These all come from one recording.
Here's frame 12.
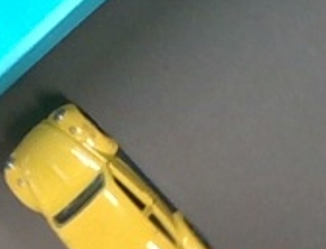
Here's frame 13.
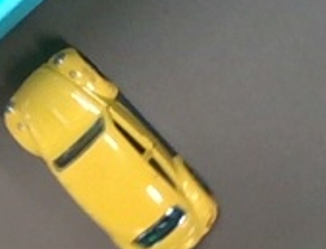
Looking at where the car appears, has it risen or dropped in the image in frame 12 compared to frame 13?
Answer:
dropped
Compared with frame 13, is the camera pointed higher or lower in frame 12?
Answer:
higher
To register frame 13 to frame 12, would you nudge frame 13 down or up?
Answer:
down
